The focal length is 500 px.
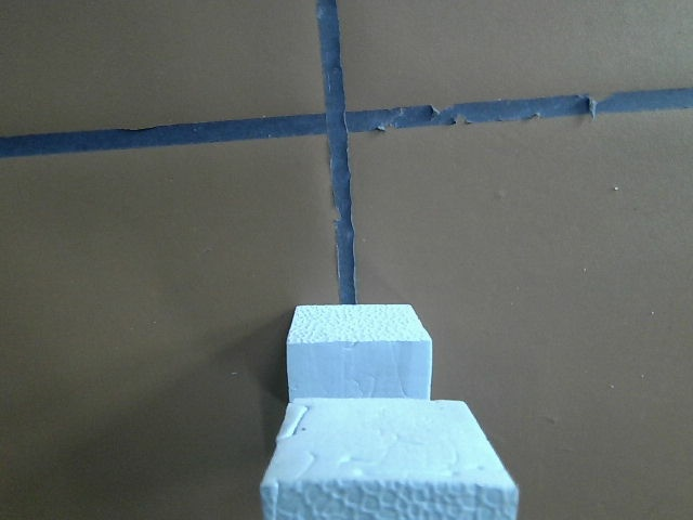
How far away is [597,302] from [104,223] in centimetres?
25.7

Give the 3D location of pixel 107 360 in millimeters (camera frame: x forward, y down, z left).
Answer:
(263, 51, 125)

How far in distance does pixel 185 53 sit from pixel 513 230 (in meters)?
0.183

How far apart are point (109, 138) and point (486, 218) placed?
190 mm

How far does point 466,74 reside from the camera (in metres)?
0.245

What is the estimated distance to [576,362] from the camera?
271mm

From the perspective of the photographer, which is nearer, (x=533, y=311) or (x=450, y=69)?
(x=450, y=69)

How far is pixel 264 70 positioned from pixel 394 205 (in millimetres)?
90

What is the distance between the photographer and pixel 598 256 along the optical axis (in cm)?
26.2

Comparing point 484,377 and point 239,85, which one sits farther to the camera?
point 484,377

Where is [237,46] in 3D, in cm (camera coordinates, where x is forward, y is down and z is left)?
(23.9, -10.3, 5.2)

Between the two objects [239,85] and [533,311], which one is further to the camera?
[533,311]

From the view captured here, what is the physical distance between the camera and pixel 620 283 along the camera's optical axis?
0.869ft

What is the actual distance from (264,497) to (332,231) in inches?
6.14

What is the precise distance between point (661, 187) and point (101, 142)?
281 millimetres

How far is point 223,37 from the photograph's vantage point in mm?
238

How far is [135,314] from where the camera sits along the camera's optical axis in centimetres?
25.9

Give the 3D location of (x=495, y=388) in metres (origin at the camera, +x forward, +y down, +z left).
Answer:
(0.272, 0.068, -0.080)

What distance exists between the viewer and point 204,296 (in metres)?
0.259

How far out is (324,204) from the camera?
0.253 m

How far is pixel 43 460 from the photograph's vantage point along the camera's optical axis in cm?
27.1
